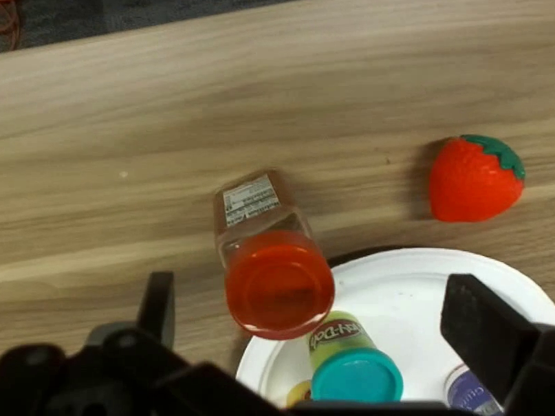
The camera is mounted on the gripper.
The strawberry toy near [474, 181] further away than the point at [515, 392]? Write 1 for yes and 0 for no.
1

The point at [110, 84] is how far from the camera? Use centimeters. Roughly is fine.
It's roughly 27 centimeters from the lens.

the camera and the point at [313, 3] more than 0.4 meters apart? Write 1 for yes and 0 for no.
0

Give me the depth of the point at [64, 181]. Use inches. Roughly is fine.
11 inches or so.

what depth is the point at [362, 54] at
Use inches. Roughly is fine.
Roughly 11 inches.

